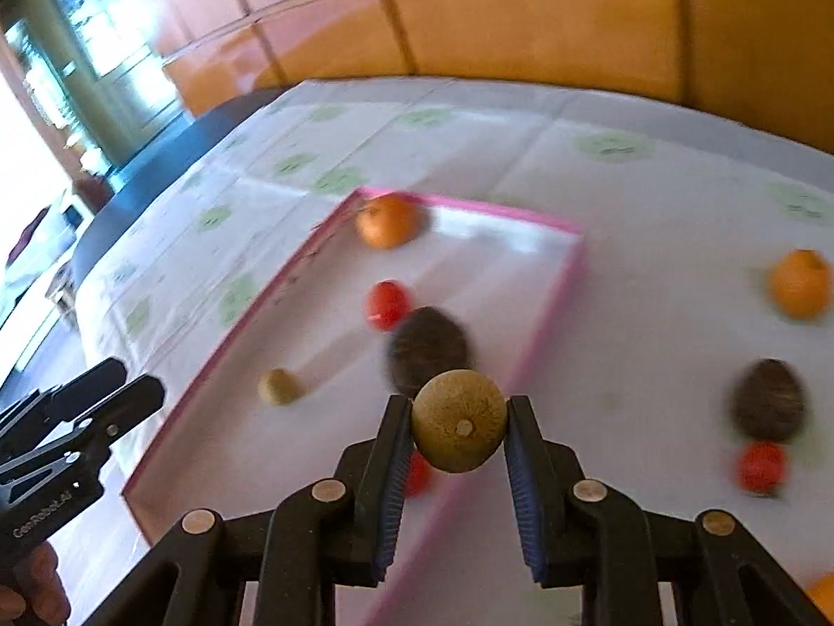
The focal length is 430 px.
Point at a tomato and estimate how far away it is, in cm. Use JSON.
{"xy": [386, 304], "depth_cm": 25.8}
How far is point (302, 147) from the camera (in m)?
0.49
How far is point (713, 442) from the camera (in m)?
0.18
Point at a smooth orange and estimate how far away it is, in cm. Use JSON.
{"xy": [801, 281], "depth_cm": 19.2}
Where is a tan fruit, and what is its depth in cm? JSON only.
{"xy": [460, 409], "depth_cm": 10.6}
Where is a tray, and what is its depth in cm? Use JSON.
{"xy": [500, 269], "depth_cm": 27.9}
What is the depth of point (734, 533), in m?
0.06
